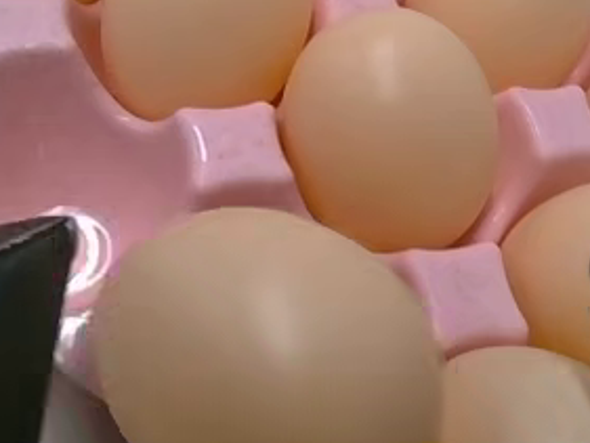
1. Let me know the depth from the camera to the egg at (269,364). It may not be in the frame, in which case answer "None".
9.2 centimetres.
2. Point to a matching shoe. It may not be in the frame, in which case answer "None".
None
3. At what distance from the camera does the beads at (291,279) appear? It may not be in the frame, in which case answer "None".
None
